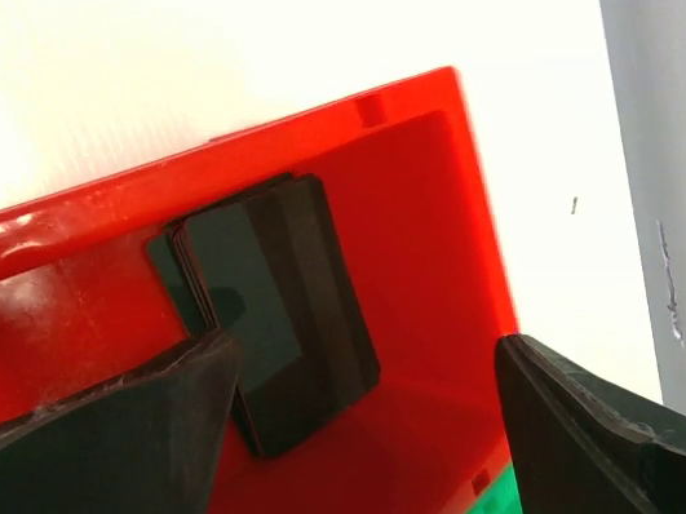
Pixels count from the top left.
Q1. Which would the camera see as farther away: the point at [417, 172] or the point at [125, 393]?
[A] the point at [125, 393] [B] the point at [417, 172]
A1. [B]

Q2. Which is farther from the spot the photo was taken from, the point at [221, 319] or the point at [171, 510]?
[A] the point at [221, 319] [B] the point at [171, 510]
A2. [A]

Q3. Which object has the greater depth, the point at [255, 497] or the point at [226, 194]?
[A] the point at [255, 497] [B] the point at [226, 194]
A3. [A]

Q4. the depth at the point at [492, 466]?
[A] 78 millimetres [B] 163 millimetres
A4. [B]

